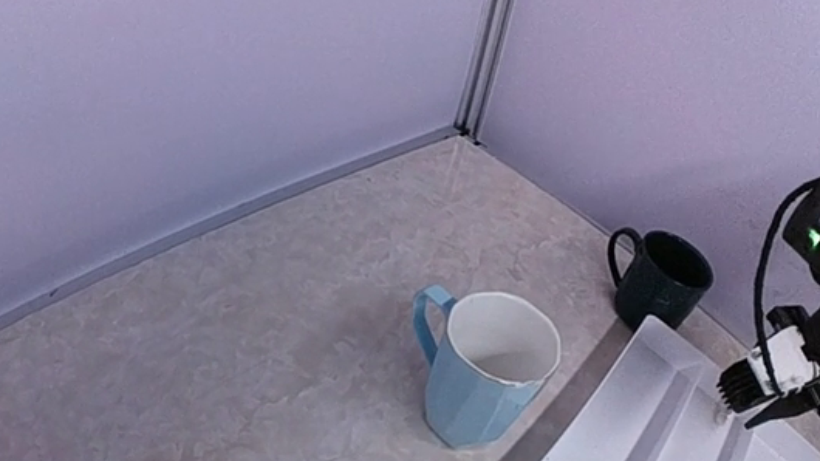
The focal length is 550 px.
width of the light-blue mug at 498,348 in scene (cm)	9
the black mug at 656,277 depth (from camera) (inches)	19
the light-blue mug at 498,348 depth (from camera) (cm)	42
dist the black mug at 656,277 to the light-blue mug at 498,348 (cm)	21
